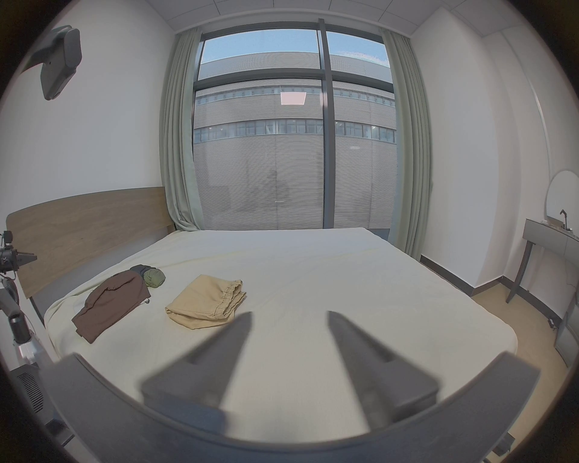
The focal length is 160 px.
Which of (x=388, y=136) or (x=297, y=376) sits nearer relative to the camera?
(x=297, y=376)

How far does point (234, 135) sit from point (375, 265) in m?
1.641

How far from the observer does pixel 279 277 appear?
2.234ft

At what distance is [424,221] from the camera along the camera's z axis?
1.337m

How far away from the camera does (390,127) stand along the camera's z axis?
1.274 m

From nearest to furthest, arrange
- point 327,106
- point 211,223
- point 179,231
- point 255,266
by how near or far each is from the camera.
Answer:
point 255,266, point 327,106, point 179,231, point 211,223

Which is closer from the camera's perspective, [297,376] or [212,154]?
[297,376]

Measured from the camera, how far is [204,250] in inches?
38.46

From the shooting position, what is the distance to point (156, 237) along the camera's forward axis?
115.0cm

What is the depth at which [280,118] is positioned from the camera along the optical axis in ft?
4.418

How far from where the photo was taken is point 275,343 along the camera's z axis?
0.366m

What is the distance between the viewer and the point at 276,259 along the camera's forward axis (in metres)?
0.862

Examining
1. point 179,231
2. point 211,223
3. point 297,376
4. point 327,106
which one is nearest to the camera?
point 297,376

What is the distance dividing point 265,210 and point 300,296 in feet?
3.831

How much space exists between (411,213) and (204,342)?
1848 mm

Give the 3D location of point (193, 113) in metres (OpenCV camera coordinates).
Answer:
(-0.996, -1.241, 1.241)

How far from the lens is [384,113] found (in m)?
1.241

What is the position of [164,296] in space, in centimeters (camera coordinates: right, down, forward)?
(-51.2, 26.3, 51.4)

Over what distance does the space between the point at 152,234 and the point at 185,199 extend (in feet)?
1.483

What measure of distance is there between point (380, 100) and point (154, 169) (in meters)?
2.409

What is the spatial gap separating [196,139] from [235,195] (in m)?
0.747

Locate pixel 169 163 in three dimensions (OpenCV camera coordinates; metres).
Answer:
(-1.112, -0.643, 1.178)

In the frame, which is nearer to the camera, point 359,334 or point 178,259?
point 359,334
